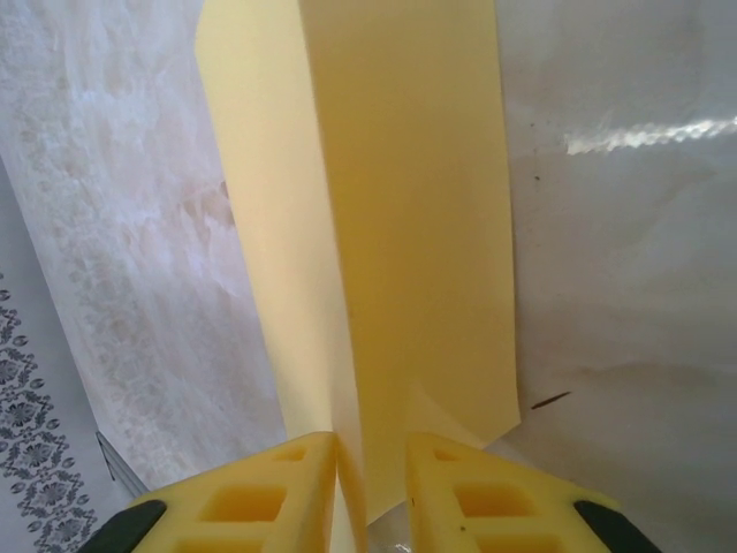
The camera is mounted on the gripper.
(1) What's farther from the viewpoint: the point at (692, 392) or the point at (197, 69)? Answer in JSON.
Solution: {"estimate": "point at (197, 69)"}
(2) What's farther from the viewpoint: the point at (607, 42) or the point at (592, 478)? Answer in JSON.
Solution: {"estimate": "point at (592, 478)"}
(3) If I'm looking through this camera, how far away is the point at (420, 348)? Measure in metres. Answer in JSON.
Solution: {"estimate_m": 0.078}
(4) Could you check if the point at (565, 325) is closer to the camera than 0.04 m? Answer in JSON.
Solution: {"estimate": false}
